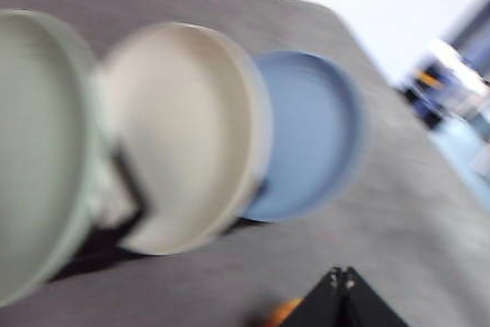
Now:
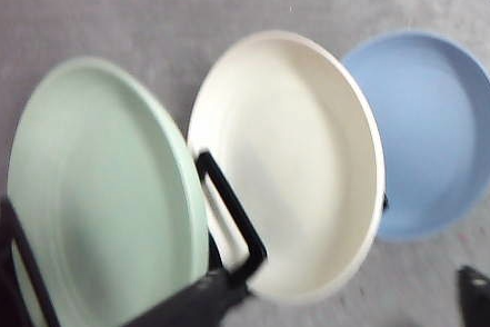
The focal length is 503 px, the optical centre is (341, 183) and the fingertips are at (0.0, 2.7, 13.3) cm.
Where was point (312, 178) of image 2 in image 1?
[202, 150]
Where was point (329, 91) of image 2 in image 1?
[226, 78]
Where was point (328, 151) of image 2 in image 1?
[218, 128]
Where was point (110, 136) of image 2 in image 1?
[24, 81]
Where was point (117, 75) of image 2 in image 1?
[41, 25]
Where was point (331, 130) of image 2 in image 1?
[222, 114]
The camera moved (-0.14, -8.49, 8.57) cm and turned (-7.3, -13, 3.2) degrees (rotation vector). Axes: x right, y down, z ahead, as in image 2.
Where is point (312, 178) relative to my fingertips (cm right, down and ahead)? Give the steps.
Same point in image 1: (202, 150)
Lens distortion: small
With the camera's turn undone = (202, 150) rotated by (7.3, 13, -3.2) degrees = (315, 91)
Shift in y = 91 − 178 = -87 px
Pixels from centre = 91 − 183 = -92 px
Depth = (focal length × move down − pixels from centre × move ahead) ÷ shift = (503 × (-8.49) − (-92) × 8.57) ÷ (-87) = (-4270.47 − (-788.44)) ÷ (-87) = -3482.03 ÷ (-87) = 40.0 cm
Right of the camera = (x − centre x) × depth ÷ focal length = (312 − 341) × 40.0 ÷ 503 = -2.3 cm
Down from the camera = (y − centre y) × depth ÷ focal length = (178 − 183) × 40.0 ÷ 503 = -0.4 cm
From the fingertips = (right, down, depth) − fingertips = (-2.3, -0.4, 40.0) − (0.0, 2.7, 13.3) = (-2.3, -3.1, 26.7) cm
Is that point where the fingertips would close? no
